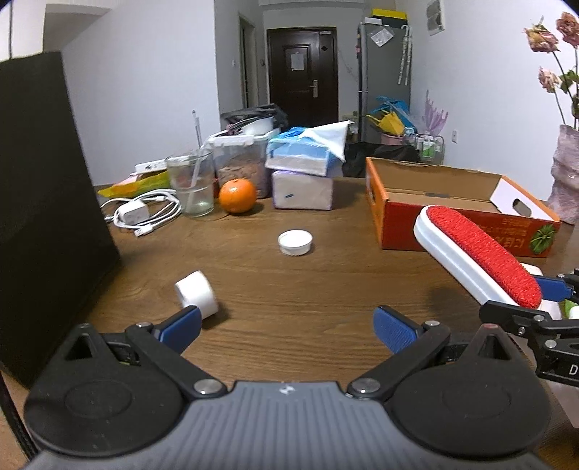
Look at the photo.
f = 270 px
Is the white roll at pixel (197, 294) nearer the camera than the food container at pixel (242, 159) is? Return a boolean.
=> True
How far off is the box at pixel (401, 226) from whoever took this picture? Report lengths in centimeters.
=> About 32.1 centimeters
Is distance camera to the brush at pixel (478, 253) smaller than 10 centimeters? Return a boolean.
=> False
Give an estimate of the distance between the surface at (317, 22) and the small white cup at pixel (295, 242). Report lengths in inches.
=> About 185.2 inches
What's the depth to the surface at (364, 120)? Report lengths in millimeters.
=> About 2689 millimeters
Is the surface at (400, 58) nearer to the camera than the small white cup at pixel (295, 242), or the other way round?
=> The small white cup at pixel (295, 242)
